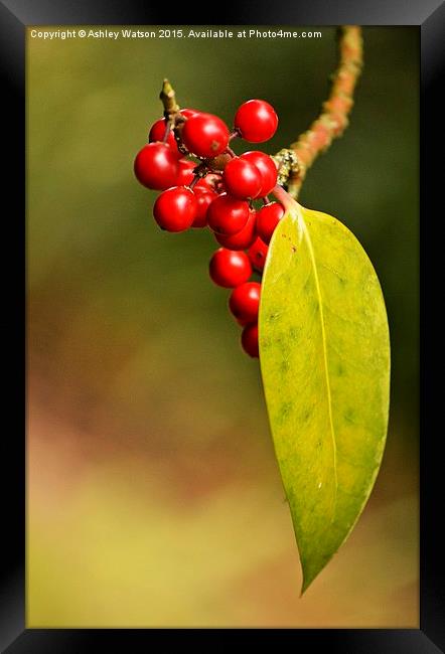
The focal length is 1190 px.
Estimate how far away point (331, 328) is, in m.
0.222
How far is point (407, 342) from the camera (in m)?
0.324
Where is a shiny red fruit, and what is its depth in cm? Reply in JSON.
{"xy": [175, 208], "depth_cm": 21.9}
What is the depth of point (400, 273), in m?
0.327
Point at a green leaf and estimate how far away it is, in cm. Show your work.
Location: (322, 374)
Edge pixels: (310, 583), (316, 211)
Size in the image = √((316 - 310)² + (583 - 211)²) = 372 px
True size ≈ 6.9 cm
Distance from the camera = focal length × true size / size in the image = 1190 × 6.9 / 372 = 22.1 cm
